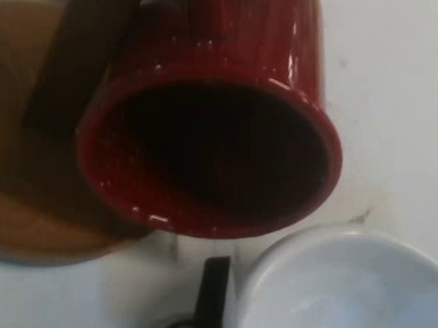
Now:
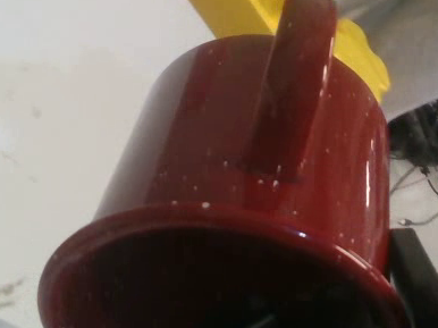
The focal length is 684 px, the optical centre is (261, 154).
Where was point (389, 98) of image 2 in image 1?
out of view
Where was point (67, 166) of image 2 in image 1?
[378, 107]
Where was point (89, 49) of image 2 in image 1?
out of view
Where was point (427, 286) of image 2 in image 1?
on the gripper
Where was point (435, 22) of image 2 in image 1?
out of view
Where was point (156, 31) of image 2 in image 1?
out of view
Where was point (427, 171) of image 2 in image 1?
out of view
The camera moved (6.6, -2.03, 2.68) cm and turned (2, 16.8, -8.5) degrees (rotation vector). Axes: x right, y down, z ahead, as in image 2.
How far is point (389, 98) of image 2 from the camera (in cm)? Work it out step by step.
Same point in image 1: out of view, so can't triangulate
Depth ≈ 101.6 cm
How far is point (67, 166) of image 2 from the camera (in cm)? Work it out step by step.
Same point in image 1: (378, 107)
Lens distortion: small
With the camera's turn undone = (378, 107) rotated by (-2, -16.8, 8.5) degrees = (180, 134)
Disparity in x = 180 − 67 = 113 px
Pixels from centre = 180 − 261 = -81 px
Depth = (focal length × move right − pixels from centre × move ahead) / disparity = (684 × 6.6 − (-81) × 2.68) / 113 = (4514.4 − (-217.08)) / 113 = 4731.48 / 113 = 41.9 cm
